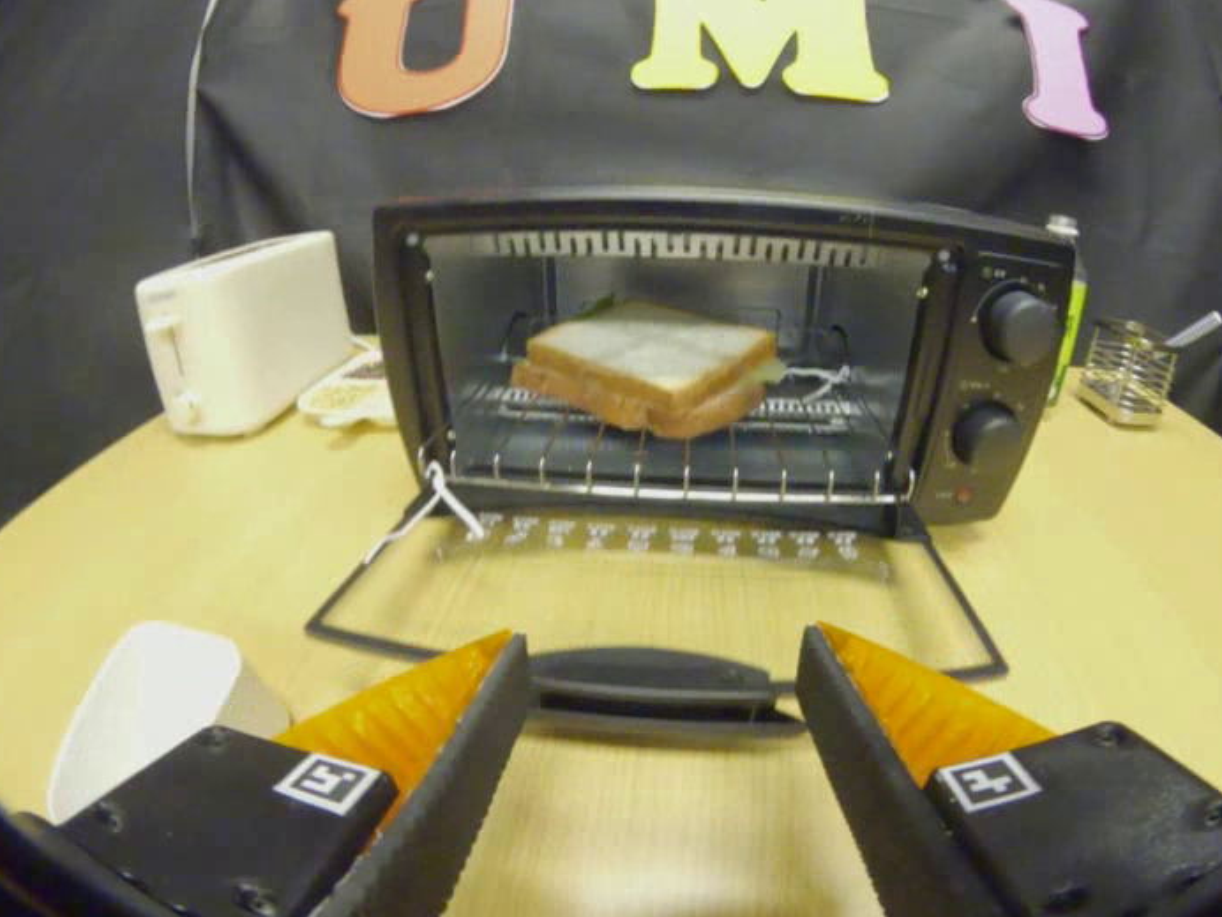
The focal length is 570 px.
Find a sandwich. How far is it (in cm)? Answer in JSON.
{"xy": [648, 370], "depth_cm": 26.8}
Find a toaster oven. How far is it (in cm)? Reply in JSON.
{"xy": [724, 356], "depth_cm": 27.7}
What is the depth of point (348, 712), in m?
0.09
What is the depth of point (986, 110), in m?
0.59
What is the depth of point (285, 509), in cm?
29.7
